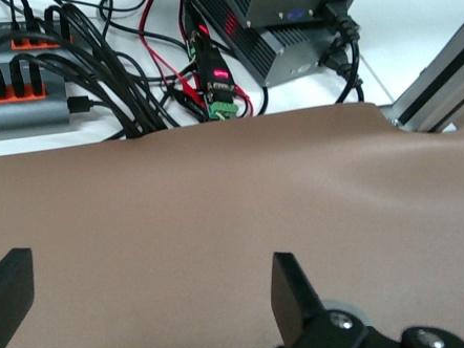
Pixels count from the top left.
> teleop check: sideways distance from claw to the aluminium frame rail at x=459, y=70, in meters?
right 0.254 meters
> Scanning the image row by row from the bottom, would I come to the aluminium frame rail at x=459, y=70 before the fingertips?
no
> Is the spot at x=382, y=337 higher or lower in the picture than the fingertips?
lower
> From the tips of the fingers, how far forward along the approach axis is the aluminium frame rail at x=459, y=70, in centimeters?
approx. 19.6 centimeters
